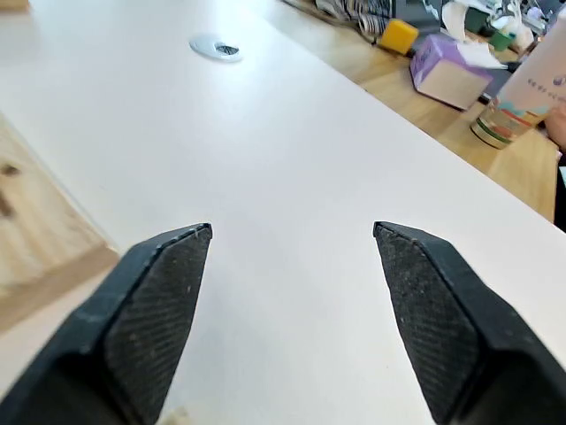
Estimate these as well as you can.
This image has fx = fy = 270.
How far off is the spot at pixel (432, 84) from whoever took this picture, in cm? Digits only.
41.8
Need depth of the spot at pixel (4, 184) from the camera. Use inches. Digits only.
5.1
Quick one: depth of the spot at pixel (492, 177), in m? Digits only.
0.359
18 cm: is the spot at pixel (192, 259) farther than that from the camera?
No
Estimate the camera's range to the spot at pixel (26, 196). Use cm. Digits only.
13.1
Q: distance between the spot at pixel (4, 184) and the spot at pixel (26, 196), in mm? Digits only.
13
